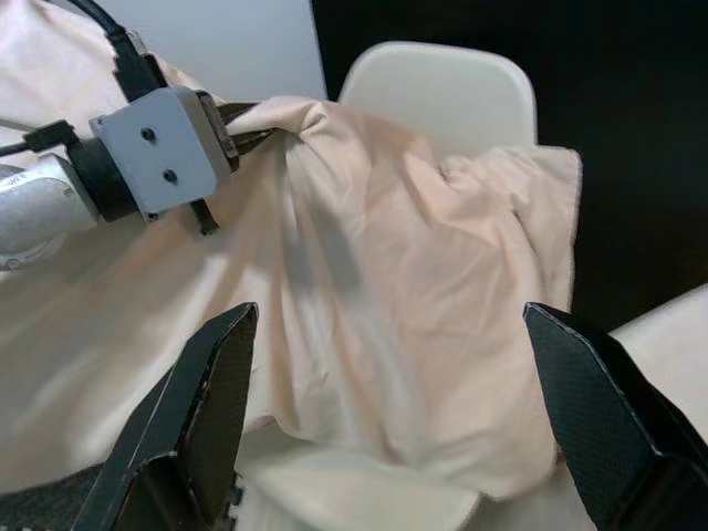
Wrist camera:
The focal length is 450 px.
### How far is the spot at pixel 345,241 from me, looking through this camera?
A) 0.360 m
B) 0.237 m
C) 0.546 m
A

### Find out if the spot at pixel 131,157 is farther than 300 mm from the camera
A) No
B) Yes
A

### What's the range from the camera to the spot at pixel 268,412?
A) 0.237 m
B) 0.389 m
B

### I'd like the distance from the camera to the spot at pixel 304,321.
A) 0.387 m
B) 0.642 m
A

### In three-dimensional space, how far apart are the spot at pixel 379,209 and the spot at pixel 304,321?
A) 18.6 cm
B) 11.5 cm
B

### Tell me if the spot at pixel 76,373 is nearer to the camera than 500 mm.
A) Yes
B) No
A

